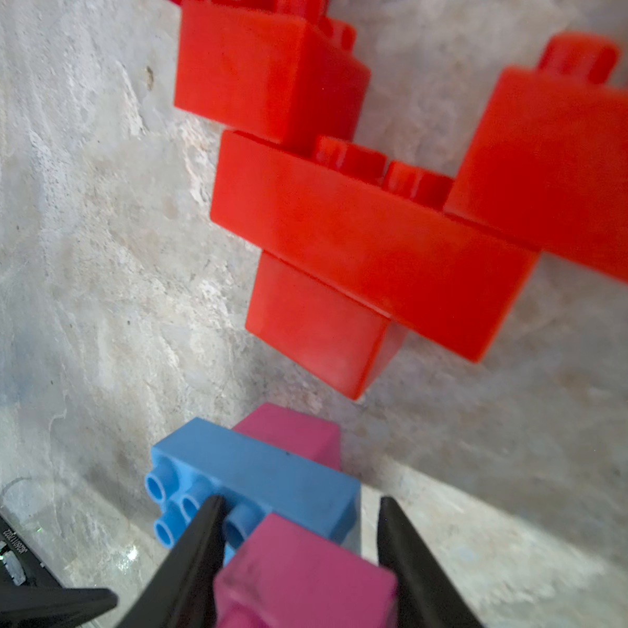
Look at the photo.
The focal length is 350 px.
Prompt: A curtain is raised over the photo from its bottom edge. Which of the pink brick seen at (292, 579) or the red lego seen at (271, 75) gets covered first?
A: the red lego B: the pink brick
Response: B

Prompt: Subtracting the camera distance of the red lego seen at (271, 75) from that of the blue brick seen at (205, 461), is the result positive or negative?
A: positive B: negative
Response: A

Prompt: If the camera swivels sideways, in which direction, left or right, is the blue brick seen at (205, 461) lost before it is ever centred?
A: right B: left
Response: A

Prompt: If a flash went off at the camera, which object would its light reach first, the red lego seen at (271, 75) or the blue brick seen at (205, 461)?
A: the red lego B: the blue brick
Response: A

